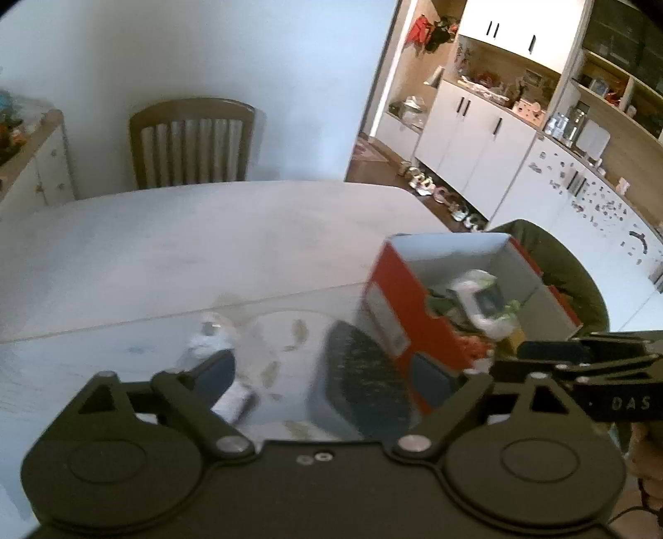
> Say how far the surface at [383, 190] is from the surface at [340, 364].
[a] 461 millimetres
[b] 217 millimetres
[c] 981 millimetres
a
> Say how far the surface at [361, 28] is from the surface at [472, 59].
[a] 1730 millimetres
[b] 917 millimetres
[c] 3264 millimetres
a
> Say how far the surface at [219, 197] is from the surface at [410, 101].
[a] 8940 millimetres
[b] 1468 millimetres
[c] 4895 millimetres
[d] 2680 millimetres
d
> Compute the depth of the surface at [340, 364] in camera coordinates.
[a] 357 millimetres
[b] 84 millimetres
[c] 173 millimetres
a
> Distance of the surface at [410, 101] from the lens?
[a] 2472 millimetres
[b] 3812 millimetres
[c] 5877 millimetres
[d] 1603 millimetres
a
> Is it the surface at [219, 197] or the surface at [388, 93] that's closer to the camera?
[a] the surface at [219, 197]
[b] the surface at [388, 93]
a
